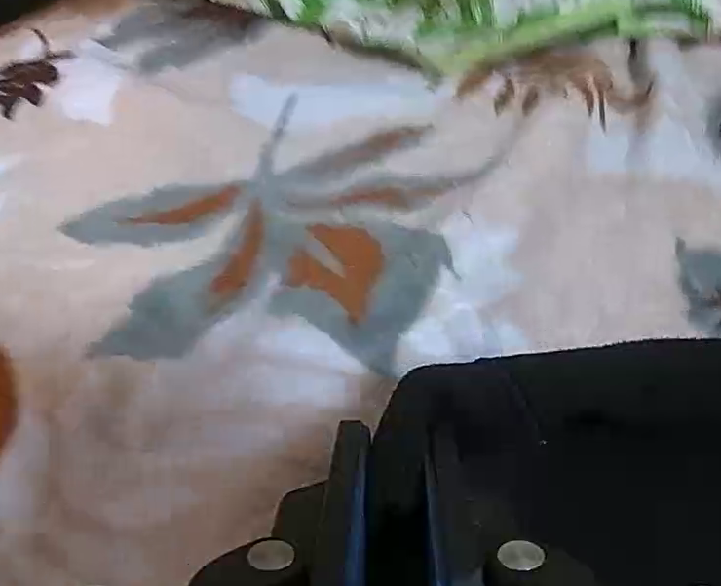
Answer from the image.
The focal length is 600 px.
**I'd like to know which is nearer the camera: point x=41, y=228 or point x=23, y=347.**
point x=23, y=347

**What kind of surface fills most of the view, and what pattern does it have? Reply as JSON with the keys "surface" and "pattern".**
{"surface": "fabric", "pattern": "leaves"}

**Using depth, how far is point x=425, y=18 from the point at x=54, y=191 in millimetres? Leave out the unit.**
192

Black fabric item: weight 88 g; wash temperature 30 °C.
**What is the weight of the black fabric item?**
The black fabric item weighs 88 g.

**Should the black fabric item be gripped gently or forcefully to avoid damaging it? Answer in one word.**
Gently

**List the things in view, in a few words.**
Leaf-print cloth, black fabric item, green-and-white material, gripper jaws

